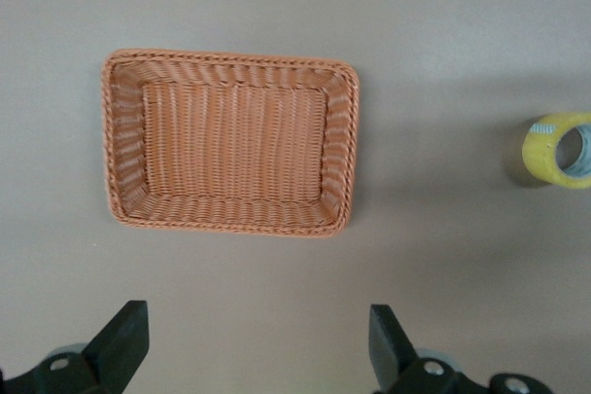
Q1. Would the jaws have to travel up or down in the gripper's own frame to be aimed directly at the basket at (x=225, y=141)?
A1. Move up.

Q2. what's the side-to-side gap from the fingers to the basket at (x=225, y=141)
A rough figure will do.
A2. 8 cm to the left, more or less.

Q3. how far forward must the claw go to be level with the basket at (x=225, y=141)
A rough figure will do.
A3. Looks like 42 cm.

